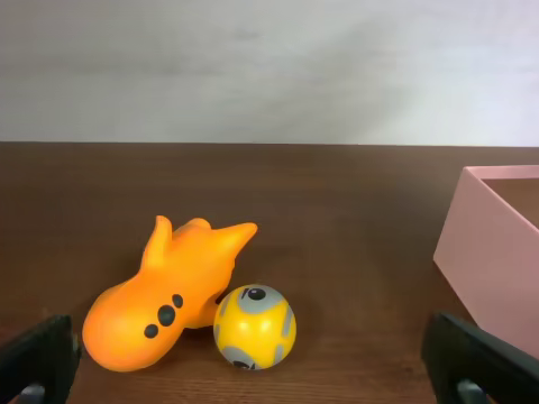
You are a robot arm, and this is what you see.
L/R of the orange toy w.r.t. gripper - Left
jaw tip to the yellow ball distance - 14.6 cm
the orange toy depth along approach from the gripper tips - 12.2 cm
